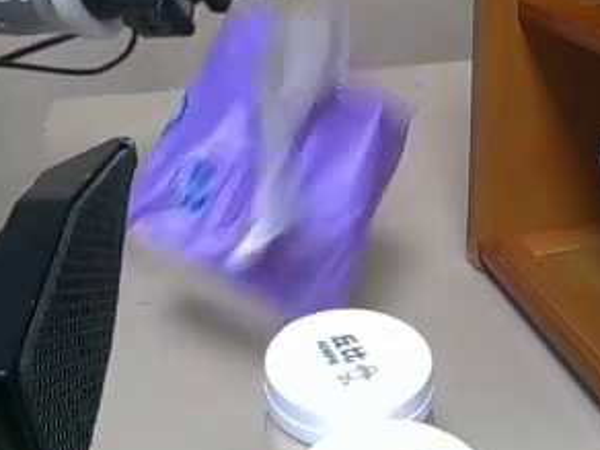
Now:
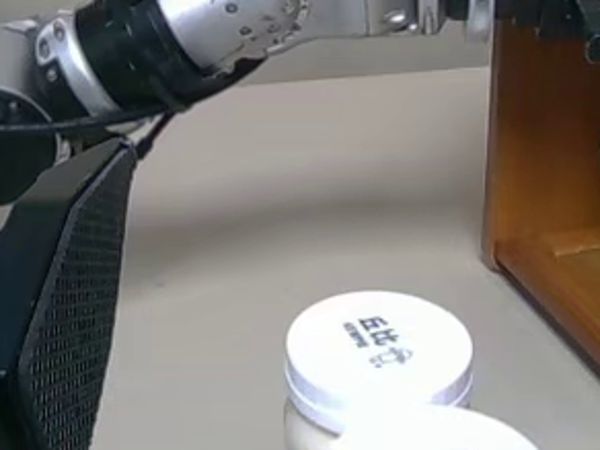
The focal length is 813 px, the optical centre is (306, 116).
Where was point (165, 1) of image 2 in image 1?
moved
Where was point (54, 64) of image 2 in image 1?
moved
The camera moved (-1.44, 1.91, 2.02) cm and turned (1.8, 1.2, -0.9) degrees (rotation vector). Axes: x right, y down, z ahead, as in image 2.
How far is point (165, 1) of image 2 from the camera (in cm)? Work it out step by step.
Match in image 1: it moved, so can't triangulate
Depth: about 34.4 cm
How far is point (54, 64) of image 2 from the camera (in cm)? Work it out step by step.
Match in image 1: it moved, so can't triangulate
Depth: about 35.6 cm
